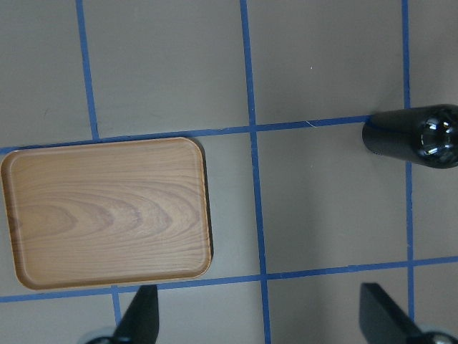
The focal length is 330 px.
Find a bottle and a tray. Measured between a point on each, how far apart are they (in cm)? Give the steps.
Bottle: pixel (418, 135), depth ≈ 37.0 cm
Tray: pixel (101, 214), depth ≈ 52.3 cm
Gap in the image plane ≈ 42.8 cm
Depth gap = 52.3 − 37.0 = 15.3 cm
Straight-line distance = √(gap in the image plane² + depth gap²) = √(42.8² + 15.3²) = 45.5 cm
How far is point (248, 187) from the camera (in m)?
0.526
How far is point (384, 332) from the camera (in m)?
0.123
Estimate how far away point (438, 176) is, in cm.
53.2
